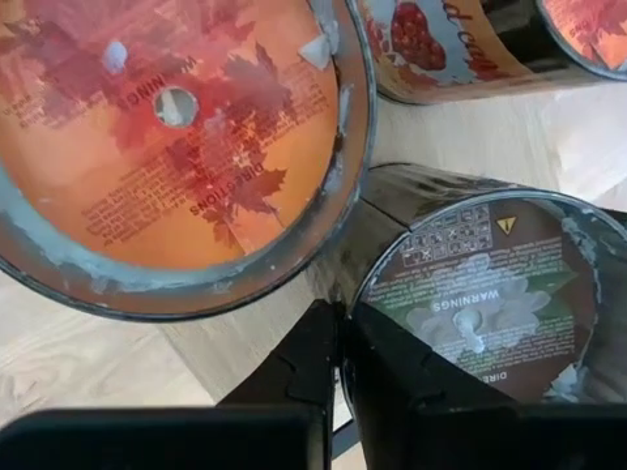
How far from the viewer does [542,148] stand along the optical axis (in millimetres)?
213

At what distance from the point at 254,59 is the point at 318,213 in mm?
36

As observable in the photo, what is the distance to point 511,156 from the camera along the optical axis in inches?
8.18

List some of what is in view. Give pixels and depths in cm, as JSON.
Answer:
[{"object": "green warning label", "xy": [486, 294], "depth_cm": 13.3}]

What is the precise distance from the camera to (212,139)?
0.304 feet

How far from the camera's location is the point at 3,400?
0.967 feet

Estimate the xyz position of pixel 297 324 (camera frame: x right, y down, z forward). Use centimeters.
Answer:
(-0.4, 1.9, 8.8)

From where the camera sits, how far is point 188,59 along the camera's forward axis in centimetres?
8.7

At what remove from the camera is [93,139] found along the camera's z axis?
0.09m

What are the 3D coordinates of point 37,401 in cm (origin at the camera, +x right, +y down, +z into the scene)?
(-20.8, 12.5, 30.3)

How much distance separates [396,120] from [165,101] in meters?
0.12

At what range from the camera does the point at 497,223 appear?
127mm

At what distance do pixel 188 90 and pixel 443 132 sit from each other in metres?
0.13

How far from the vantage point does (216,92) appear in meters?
0.09

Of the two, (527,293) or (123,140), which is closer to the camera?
(123,140)

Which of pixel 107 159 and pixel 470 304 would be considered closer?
pixel 107 159

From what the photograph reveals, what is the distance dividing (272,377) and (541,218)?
0.330 ft

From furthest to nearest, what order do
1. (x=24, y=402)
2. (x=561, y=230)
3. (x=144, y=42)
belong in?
(x=24, y=402) > (x=561, y=230) > (x=144, y=42)
